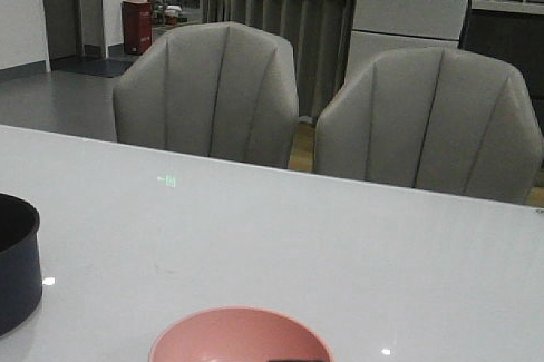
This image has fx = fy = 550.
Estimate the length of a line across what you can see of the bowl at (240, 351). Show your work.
Physical size ≈ 13.6 cm
Edges: (148, 359), (329, 352)
Size in pixels = sqrt((329 - 148)^2 + (359 - 352)^2) = 181 px
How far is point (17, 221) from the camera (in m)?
0.573
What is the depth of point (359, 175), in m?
1.299
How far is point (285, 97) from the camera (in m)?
1.289
